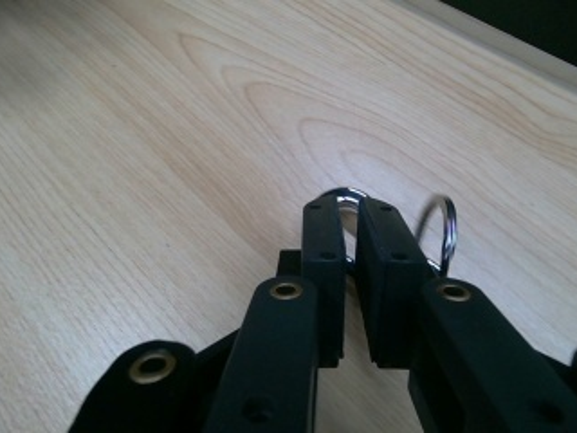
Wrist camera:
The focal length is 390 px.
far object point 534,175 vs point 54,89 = Point 54,89.
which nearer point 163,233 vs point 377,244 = Point 377,244.
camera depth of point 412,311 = 7.5 centimetres.
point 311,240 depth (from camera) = 8.2 centimetres.
